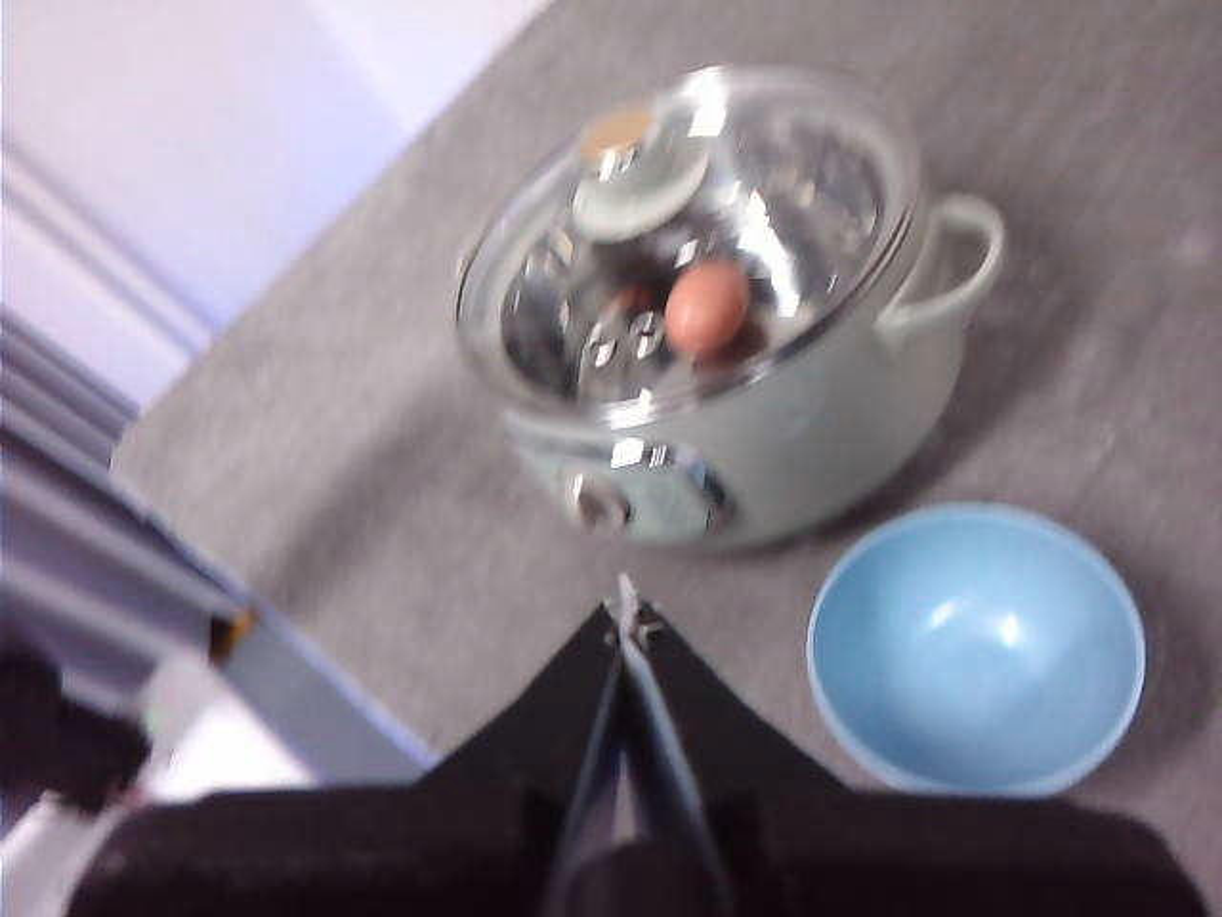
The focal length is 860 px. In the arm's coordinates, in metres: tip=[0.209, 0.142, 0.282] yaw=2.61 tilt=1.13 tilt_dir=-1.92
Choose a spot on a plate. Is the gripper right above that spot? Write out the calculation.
Plate: pixel (976, 650)
Going straight down, the gripper lands: below the image
Offset right in the image ≈ 0.063 m
Offset up in the image ≈ 0.114 m
Image right, in the arm's axes = (cos(yaw), sin(yaw)) = (cos(2.61), sin(2.61)) = (-0.862, 0.507)
Image up, in the arm's axes = (-sin(yaw), cos(yaw)) = (-0.507, -0.862)
Move = offset right × image right + offset up × image up = 0.063 × (-0.862, 0.507) + 0.114 × (-0.507, -0.862) = (-0.112, -0.066) m
Target = tip + move = (0.209, 0.142) + (-0.112, -0.066) = (0.097, 0.076) m
Length of the move = √((-0.112)² + (-0.066)²) = 0.130 m
Lined up (within 0.02 m)? 0.130 ≥ 0.02, so no
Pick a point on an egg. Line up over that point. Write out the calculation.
Egg: pixel (709, 304)
Going straight down, the gripper lands: below the image
Offset right in the image ≈ -0.019 m
Offset up in the image ≈ 0.291 m
Image right, in the arm's axes = (cos(yaw), sin(yaw)) = (cos(2.61), sin(2.61)) = (-0.862, 0.507)
Image up, in the arm's axes = (-sin(yaw), cos(yaw)) = (-0.507, -0.862)
Move = offset right × image right + offset up × image up = -0.019 × (-0.862, 0.507) + 0.291 × (-0.507, -0.862) = (-0.131, -0.260) m
Target = tip + move = (0.209, 0.142) + (-0.131, -0.260) = (0.078, -0.118) m
Length of the move = √((-0.131)² + (-0.260)²) = 0.291 m
Lined up before moving (within 0.02 m)? 0.291 ≥ 0.02, so no
